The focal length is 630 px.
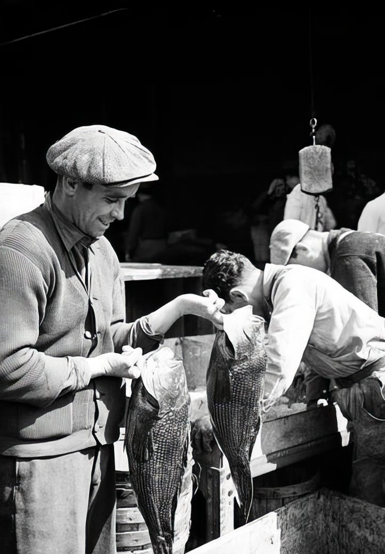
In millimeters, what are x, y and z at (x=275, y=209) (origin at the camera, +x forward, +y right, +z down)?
(8266, 1094, -897)

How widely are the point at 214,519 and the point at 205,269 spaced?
148 centimetres

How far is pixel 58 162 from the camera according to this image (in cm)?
216

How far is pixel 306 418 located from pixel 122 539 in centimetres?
128

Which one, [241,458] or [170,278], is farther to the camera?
[170,278]

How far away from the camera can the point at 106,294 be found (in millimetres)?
2461

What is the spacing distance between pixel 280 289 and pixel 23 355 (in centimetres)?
196

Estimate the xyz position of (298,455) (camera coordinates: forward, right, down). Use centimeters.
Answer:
(370, 63, 105)

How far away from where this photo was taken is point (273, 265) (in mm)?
3941

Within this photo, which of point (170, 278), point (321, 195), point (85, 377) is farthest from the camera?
point (321, 195)

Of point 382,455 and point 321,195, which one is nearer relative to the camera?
point 382,455

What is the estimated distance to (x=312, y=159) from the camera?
600 centimetres

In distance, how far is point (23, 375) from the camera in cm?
206

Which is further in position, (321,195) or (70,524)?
(321,195)

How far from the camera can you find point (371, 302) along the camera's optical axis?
456 centimetres

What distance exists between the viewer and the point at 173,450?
2428 mm

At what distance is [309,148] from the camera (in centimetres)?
600

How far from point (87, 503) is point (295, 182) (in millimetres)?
6252

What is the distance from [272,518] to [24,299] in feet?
6.54

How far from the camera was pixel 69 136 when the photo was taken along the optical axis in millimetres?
2211

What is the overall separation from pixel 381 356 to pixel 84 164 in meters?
2.45

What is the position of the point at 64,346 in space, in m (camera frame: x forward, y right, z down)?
(2.27, -0.46, 0.25)

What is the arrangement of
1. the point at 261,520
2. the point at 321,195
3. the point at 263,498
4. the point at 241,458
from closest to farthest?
the point at 241,458
the point at 261,520
the point at 263,498
the point at 321,195
